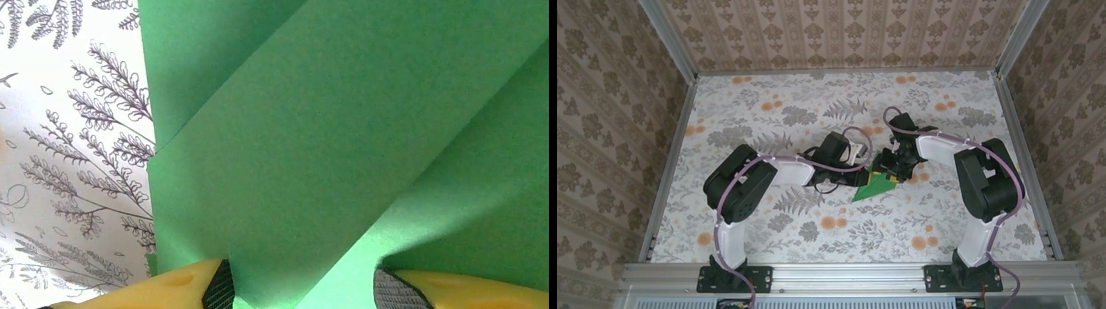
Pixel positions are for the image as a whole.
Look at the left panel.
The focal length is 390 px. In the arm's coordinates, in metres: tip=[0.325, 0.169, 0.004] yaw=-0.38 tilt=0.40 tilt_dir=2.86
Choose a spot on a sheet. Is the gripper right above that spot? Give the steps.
Sheet: at (390, 88)
Where the gripper would land: (318, 275)
Gap right in the image ≈ 0.015 m
Gap up in the image ≈ 0.051 m
Image right, in the arm's axes = (cos(yaw), sin(yaw)) = (cos(-0.38), sin(-0.38)) = (0.929, -0.371)
Image up, in the arm's axes = (-sin(yaw), cos(yaw)) = (0.371, 0.929)
Move = gap right × image right + gap up × image up = 0.015 × (0.929, -0.371) + 0.051 × (0.371, 0.929) = (0.033, 0.042) m
Target = tip + move = (0.325, 0.169) + (0.033, 0.042) = (0.358, 0.211) m
Distance to move = √(0.033² + 0.042²) = 0.053 m
Lined up (within 0.02 m)? 0.053 ≥ 0.02, so no
